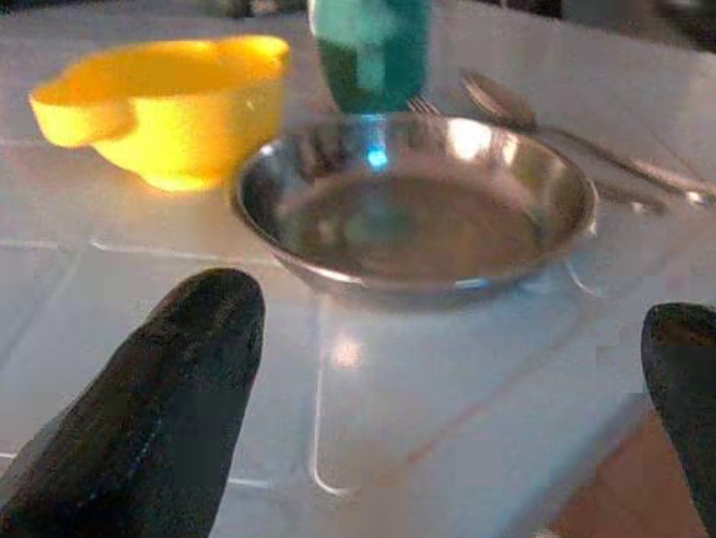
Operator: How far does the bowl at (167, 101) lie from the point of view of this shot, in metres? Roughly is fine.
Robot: 0.27 metres.
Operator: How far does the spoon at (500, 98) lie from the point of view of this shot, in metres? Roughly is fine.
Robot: 0.41 metres.
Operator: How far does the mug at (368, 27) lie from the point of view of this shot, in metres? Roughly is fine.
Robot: 0.35 metres.
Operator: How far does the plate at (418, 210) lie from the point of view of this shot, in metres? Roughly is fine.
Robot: 0.30 metres.
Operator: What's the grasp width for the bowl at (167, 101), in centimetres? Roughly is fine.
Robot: 11 centimetres.
